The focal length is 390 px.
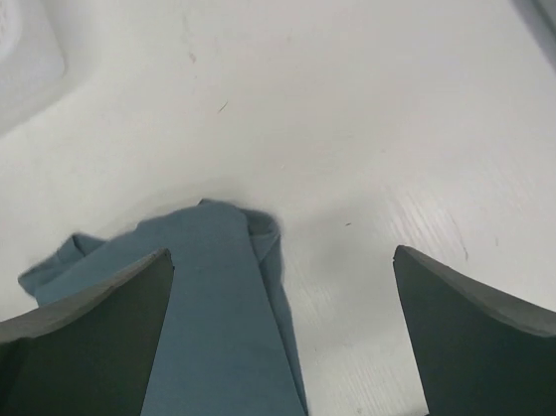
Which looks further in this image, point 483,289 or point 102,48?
point 102,48

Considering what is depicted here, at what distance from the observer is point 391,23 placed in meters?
0.38

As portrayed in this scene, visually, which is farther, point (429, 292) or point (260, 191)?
point (260, 191)

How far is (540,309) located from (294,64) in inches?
14.03

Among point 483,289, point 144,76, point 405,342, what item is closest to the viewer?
point 483,289

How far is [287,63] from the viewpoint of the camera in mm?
396

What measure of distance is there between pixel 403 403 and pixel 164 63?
421 mm

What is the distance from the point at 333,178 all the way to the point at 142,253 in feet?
0.68

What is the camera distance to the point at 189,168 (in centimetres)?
40.9

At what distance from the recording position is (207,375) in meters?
0.38

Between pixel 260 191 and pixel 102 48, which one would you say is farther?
pixel 102 48

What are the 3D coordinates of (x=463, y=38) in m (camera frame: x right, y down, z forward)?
(0.175, -0.160, 0.360)

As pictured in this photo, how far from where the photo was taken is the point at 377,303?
35.2 centimetres

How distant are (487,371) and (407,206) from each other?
28.5 centimetres

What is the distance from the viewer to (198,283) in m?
0.38

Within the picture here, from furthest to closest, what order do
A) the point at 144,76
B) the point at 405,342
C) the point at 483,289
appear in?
the point at 144,76 > the point at 405,342 > the point at 483,289

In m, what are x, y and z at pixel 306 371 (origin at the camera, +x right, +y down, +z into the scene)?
(0.027, 0.153, 0.361)

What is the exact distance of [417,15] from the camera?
1.222 feet

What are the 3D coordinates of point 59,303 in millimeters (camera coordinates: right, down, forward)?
(-54, 23, 96)

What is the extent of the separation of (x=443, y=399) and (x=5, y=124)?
0.53 metres

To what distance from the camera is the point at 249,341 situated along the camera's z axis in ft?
1.21

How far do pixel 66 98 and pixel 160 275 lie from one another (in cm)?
41.1

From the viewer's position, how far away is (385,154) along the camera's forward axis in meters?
0.36
